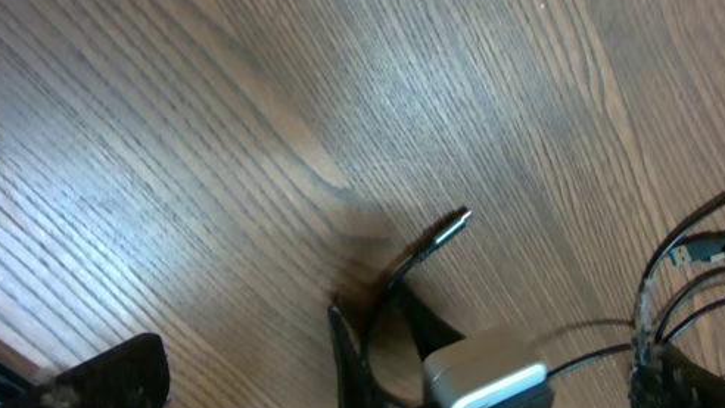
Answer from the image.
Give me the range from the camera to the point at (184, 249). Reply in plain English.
About 26.2 cm from the camera.
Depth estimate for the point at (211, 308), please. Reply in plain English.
27.8 cm, roughly.
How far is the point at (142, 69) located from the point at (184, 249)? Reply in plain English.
Close to 9.3 cm.
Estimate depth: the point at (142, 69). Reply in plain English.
The camera is 22.6 cm from the point at (142, 69).
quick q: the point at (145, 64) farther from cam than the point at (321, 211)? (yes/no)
No.
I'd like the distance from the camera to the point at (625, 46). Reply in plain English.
The camera is 25.7 cm from the point at (625, 46).
